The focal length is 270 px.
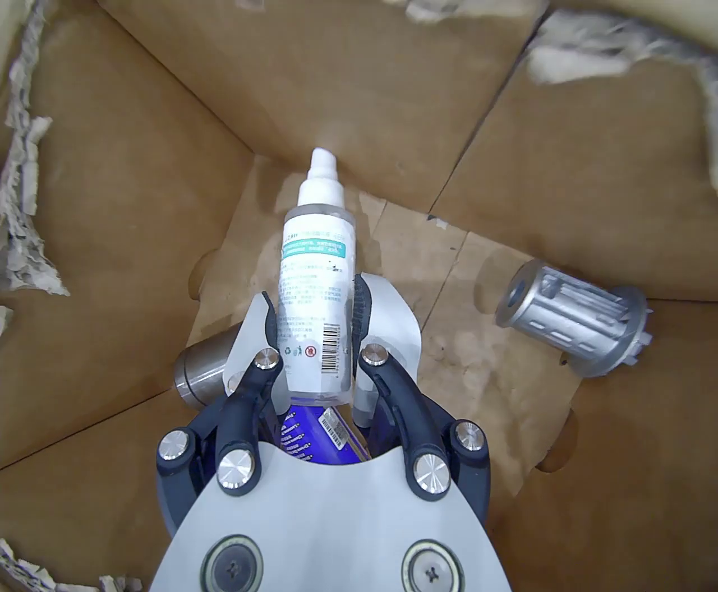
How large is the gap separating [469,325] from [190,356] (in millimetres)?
194

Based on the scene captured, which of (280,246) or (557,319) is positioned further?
(280,246)

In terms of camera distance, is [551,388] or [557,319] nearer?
[557,319]

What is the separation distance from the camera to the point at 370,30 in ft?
0.20

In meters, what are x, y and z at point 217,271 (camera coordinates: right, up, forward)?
(-0.101, 0.017, 0.230)

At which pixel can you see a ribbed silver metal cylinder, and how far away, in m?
[572, 331], 0.136 m

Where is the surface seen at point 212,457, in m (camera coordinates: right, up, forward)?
(-0.034, -0.045, 0.074)

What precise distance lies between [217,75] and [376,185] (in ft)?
0.33

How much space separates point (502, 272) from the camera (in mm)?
181

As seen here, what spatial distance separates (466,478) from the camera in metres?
0.06

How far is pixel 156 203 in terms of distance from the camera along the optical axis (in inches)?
6.06

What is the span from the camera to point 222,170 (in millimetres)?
189

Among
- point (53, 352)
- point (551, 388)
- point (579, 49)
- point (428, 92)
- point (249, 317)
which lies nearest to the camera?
point (579, 49)

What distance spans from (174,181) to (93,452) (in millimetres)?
168

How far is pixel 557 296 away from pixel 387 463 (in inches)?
5.43

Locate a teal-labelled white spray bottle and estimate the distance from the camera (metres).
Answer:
(317, 262), 0.123 metres

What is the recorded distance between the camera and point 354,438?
0.18 m

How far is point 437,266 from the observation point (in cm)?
19.1

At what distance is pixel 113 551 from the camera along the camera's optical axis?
11.8 centimetres
